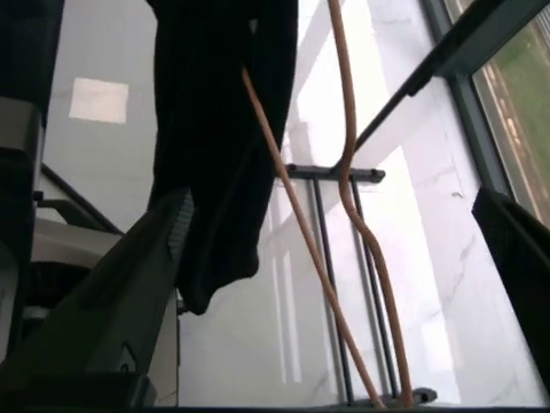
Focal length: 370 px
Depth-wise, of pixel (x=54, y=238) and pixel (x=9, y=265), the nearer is pixel (x=9, y=265).
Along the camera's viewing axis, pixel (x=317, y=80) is 148.1cm out.
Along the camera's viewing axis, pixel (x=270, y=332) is 104.2cm out.
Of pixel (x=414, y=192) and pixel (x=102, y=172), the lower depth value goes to pixel (x=102, y=172).
